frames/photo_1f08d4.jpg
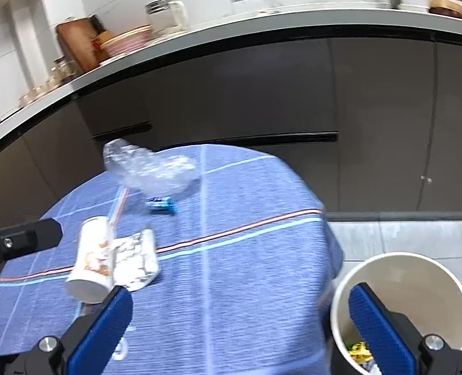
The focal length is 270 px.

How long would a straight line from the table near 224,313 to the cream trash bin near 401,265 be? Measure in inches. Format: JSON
{"estimate_in": 10.8}

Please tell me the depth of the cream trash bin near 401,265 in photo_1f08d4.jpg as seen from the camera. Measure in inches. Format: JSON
{"estimate_in": 12.7}

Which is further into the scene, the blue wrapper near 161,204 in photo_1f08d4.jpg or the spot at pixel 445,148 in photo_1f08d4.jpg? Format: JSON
{"estimate": "spot at pixel 445,148 in photo_1f08d4.jpg"}

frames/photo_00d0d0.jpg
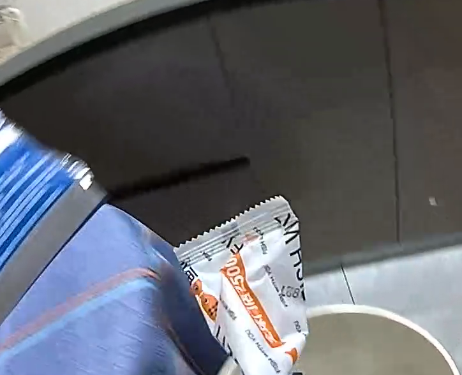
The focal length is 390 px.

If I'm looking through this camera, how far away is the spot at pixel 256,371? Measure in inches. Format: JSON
{"estimate_in": 4.5}

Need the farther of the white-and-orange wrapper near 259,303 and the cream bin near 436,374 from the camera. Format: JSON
{"estimate": "cream bin"}

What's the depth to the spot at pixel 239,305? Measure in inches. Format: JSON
{"estimate_in": 5.2}

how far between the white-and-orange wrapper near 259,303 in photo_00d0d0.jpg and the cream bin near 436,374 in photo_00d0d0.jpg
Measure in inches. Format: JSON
{"estimate_in": 8.8}

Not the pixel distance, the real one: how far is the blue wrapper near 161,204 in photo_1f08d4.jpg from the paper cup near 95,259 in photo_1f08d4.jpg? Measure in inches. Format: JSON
{"estimate_in": 5.4}

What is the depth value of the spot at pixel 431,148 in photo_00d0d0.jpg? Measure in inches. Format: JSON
{"estimate_in": 33.3}

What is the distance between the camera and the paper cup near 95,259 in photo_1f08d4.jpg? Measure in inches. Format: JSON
{"estimate_in": 9.9}

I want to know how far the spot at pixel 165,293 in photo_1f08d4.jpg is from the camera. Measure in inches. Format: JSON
{"estimate_in": 10.1}

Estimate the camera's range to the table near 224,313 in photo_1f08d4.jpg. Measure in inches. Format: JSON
{"estimate_in": 8.7}

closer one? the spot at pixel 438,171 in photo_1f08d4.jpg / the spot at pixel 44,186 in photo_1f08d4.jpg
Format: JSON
{"estimate": "spot at pixel 438,171 in photo_1f08d4.jpg"}

